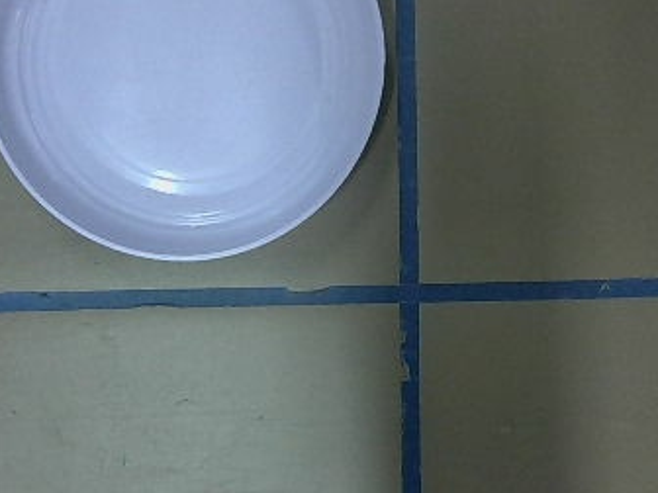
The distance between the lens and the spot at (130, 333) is 48 cm.
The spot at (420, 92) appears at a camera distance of 47 cm.
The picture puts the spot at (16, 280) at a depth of 48 cm.
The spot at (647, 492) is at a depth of 49 cm.
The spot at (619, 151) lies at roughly 47 cm from the camera.
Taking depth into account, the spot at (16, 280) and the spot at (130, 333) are 7 cm apart.
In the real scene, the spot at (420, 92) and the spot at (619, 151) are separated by 11 cm, point to point.
